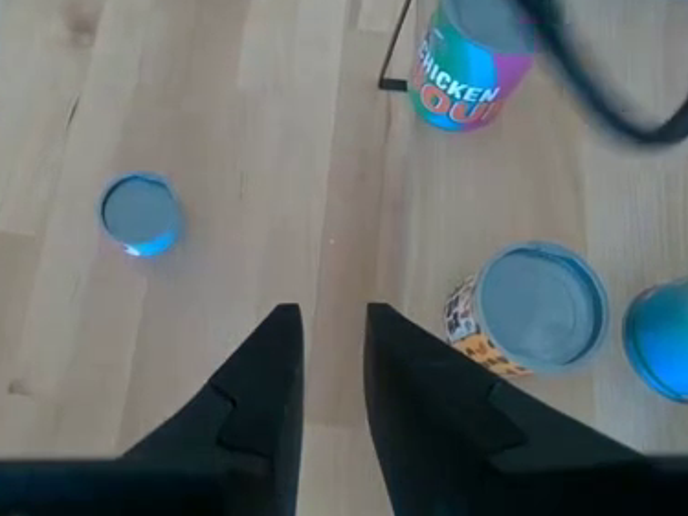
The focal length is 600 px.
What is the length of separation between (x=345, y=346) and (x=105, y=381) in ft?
0.642

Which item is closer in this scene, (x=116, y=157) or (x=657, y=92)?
(x=657, y=92)

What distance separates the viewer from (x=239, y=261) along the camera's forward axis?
1.632 feet

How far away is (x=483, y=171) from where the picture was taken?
380 millimetres

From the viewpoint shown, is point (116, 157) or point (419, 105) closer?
point (419, 105)

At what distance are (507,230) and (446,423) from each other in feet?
1.037

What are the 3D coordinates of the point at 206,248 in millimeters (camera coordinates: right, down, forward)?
(-119, -8, 497)

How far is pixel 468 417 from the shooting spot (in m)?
0.068

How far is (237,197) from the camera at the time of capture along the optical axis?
1.684 ft

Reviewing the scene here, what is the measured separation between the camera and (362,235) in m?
0.518

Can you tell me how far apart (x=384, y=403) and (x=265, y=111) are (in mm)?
482

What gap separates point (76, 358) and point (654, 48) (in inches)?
18.90

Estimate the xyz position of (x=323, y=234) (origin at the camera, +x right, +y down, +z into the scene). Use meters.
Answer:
(-0.019, -0.021, 0.514)

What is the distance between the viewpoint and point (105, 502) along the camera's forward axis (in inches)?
1.27

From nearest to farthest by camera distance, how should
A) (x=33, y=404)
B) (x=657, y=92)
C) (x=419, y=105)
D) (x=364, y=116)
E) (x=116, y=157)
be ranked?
(x=419, y=105) → (x=657, y=92) → (x=33, y=404) → (x=116, y=157) → (x=364, y=116)

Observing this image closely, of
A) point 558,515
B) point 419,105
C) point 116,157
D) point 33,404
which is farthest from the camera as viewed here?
point 116,157

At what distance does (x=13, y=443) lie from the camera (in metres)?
0.434

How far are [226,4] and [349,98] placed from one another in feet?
0.519

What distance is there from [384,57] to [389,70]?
16 millimetres

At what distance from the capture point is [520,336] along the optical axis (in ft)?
0.979

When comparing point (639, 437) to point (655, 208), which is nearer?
point (639, 437)

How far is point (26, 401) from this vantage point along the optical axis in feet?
1.456

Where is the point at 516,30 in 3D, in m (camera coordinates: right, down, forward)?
(0.089, -0.120, 0.318)
